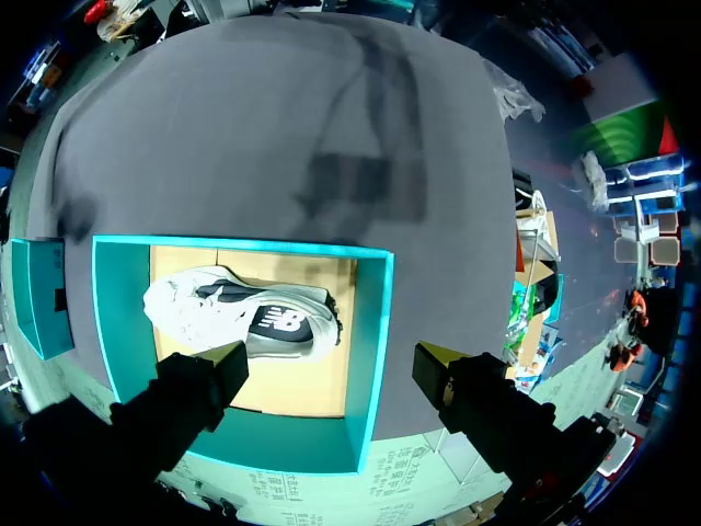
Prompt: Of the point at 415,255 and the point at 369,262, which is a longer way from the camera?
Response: the point at 415,255

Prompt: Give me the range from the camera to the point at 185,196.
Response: around 12.2 inches

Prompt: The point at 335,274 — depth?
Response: around 13.5 inches

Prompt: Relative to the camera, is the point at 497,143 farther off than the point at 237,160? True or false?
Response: true

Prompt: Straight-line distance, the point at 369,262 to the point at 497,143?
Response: around 16.4 inches

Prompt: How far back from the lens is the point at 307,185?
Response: around 13.1 inches

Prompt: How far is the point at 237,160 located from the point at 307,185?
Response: around 4.9 inches

